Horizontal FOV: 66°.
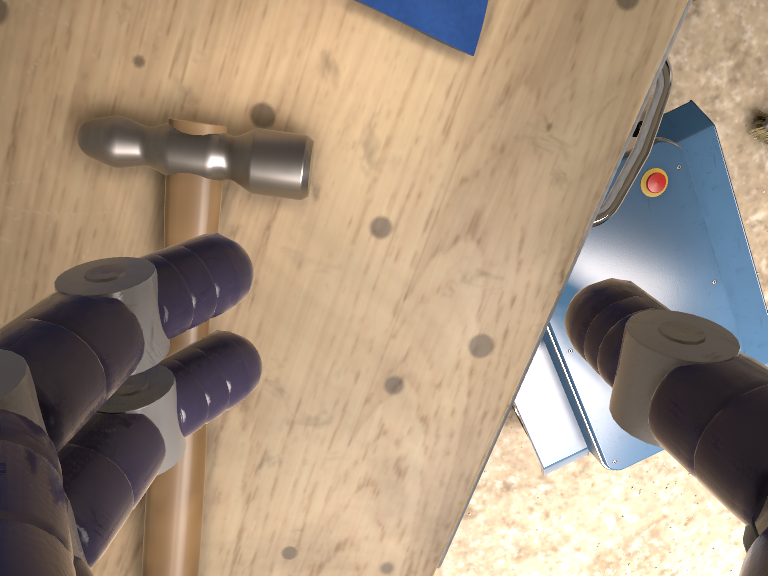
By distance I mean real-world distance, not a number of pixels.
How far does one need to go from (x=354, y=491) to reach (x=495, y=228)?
170 mm

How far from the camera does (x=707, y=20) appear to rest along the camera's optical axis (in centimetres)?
118.4

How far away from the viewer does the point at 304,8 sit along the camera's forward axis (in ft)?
0.891

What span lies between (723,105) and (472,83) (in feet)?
3.907

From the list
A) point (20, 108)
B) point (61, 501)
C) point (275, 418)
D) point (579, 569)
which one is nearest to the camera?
point (61, 501)

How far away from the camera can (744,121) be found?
1.249 meters

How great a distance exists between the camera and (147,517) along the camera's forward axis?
30.9cm

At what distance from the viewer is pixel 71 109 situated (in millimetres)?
271

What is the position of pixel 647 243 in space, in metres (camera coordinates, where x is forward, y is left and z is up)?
(1.008, -0.450, 0.076)

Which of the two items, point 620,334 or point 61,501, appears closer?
point 61,501

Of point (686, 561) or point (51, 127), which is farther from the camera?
point (686, 561)

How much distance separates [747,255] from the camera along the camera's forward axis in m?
1.109

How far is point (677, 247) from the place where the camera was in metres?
1.016

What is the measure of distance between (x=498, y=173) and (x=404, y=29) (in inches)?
3.29

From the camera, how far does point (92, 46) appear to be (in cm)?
26.5

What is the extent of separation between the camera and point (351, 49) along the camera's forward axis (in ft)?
0.914

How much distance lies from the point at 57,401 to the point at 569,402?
45.49 inches

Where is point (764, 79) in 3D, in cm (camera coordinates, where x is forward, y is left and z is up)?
(123.0, -79.3, 43.5)

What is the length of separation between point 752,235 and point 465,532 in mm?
958

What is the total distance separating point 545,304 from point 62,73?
264 mm

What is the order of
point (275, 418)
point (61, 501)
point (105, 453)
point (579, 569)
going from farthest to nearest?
point (579, 569), point (275, 418), point (105, 453), point (61, 501)

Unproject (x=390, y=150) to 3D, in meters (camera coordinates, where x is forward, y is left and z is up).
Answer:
(0.293, -0.003, 0.068)

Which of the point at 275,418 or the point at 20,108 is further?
the point at 275,418
